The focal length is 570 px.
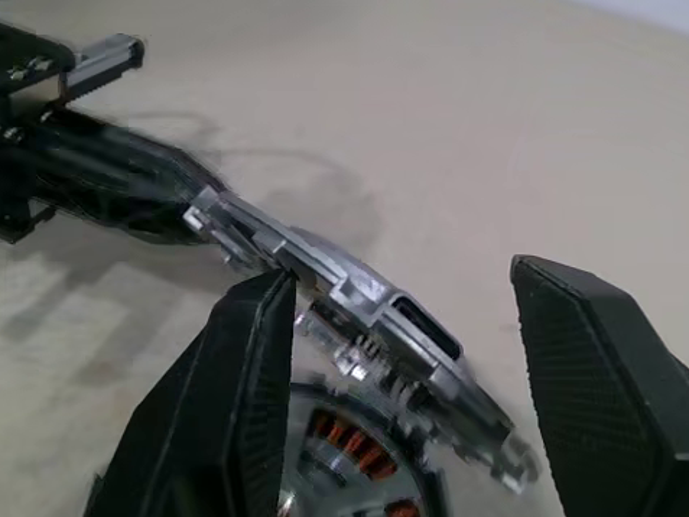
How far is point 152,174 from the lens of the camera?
6.22 inches

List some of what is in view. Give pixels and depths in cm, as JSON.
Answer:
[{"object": "lid", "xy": [360, 308], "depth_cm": 12.2}]

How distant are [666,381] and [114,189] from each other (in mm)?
141

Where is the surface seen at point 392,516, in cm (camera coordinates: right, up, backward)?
(1.1, -6.1, -13.6)

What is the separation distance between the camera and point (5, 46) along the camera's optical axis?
168mm

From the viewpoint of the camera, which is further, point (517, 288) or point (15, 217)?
point (15, 217)

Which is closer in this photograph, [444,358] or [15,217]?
[444,358]

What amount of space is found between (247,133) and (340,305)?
229mm

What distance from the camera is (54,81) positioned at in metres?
0.172

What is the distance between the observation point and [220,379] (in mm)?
70

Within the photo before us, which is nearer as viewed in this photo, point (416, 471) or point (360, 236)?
point (416, 471)

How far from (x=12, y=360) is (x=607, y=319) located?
0.644 ft

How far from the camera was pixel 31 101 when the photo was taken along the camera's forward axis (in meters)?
0.166

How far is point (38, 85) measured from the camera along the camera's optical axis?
0.166 m

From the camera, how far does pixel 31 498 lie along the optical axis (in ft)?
0.533

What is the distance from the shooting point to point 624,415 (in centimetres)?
6.5

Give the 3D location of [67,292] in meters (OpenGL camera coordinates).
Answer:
(-0.109, -0.013, -0.224)

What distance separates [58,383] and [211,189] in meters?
0.094
